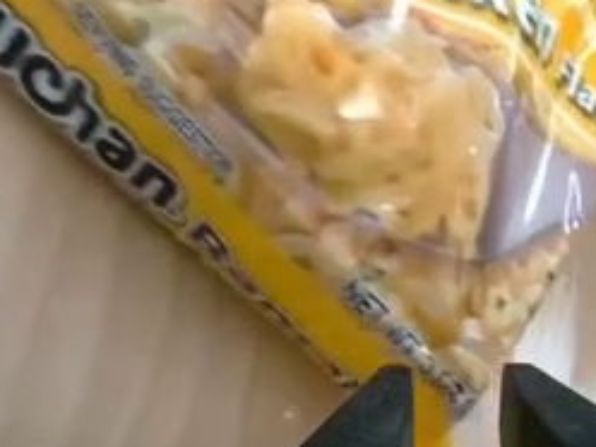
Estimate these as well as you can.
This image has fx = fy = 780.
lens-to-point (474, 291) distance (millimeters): 110
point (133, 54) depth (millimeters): 101
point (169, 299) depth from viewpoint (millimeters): 117
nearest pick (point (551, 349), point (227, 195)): point (227, 195)
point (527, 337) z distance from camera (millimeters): 157
